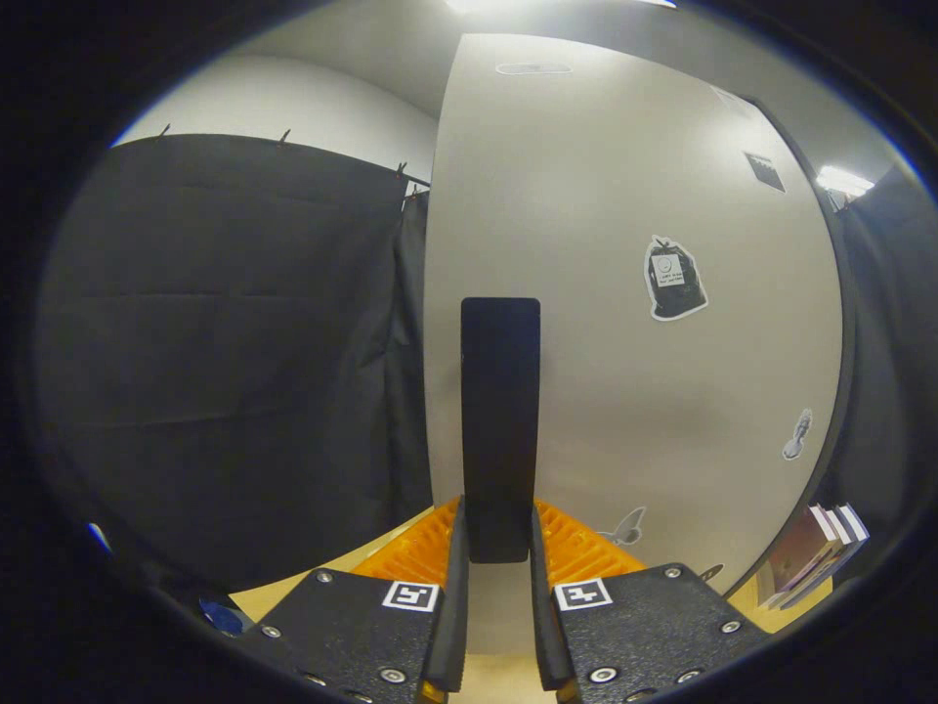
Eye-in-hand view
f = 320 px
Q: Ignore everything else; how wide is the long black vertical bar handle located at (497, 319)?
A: 28 mm
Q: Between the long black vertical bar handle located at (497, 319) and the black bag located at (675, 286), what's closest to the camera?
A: the long black vertical bar handle
